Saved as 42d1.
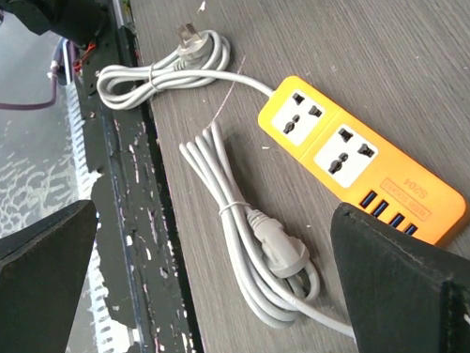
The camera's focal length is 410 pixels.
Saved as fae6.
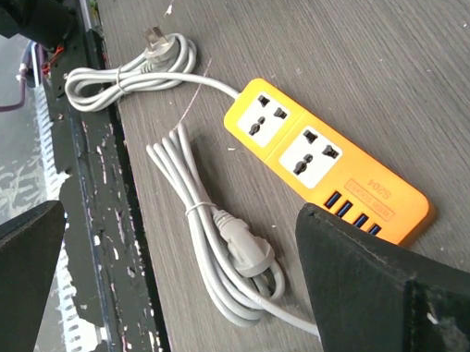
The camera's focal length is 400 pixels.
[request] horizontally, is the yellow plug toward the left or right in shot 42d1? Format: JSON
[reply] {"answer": "right"}
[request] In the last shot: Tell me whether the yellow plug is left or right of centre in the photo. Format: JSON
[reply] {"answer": "right"}
